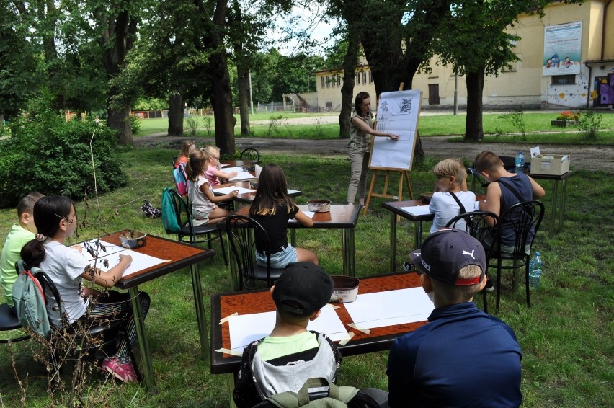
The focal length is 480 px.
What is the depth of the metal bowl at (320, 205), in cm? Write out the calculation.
Edge pixels: (306, 203), (331, 203)
Real span ≈ 21.0 cm
Span in pixels = 331 - 306 = 25 px
Depth = focal length * real span / span in pixels = 480 * 21.0 / 25 = 403.2 cm
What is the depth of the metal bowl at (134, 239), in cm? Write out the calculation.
Edge pixels: (119, 238), (146, 238)
Real span ≈ 19.0 cm
Span in pixels = 146 - 119 = 27 px
Depth = focal length * real span / span in pixels = 480 * 19.0 / 27 = 337.8 cm
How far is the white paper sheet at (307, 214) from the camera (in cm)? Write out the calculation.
Edge pixels: (288, 219), (314, 213)
Real span ≈ 23.0 cm
Span in pixels = sqrt((314 - 288)^2 + (219 - 213)^2) = 27 px
Depth = focal length * real span / span in pixels = 480 * 23.0 / 27 = 408.9 cm
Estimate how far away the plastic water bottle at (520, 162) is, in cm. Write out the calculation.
Edge pixels: (519, 151), (519, 172)
Real span ≈ 24.5 cm
Span in pixels = 172 - 151 = 21 px
Depth = focal length * real span / span in pixels = 480 * 24.5 / 21 = 560.0 cm
